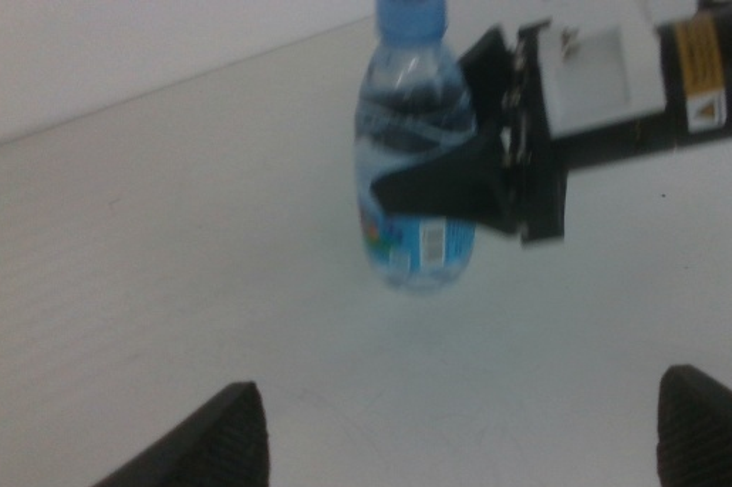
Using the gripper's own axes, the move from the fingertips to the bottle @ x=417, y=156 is 2 cm to the left, 1 cm up and 19 cm forward.
